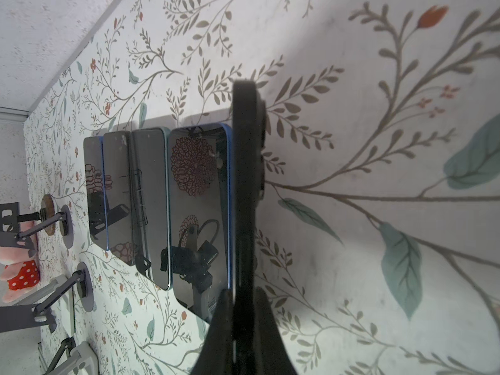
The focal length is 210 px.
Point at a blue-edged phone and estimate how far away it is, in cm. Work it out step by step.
Location: (198, 145)
Opposite edges: (199, 125), (201, 318)
Size in pixels = sqrt((201 - 199)^2 + (318 - 125)^2) = 193 px
Physical size ≈ 14.7 cm
Distance = focal length * physical size / size in pixels = 210 * 14.7 / 193 = 16.0 cm
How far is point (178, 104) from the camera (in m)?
0.187
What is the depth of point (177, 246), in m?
0.187
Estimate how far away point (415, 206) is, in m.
0.092
